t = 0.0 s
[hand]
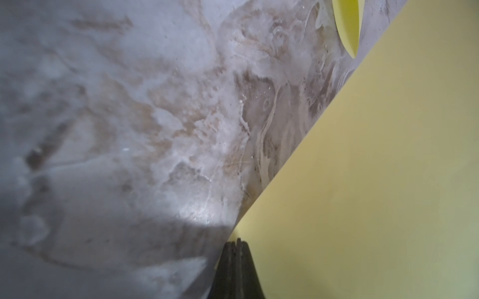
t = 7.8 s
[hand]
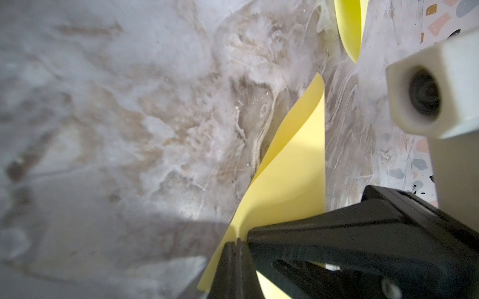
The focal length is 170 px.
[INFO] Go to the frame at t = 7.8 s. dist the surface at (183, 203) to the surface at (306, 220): 6.9 cm
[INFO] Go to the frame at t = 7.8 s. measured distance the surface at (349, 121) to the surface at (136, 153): 20.8 cm
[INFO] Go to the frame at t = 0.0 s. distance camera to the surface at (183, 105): 7.7 cm
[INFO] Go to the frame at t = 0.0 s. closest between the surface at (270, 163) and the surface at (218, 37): the surface at (218, 37)
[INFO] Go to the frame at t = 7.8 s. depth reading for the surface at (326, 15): 14.6 cm
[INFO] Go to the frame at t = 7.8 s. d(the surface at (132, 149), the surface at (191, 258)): 5.6 cm
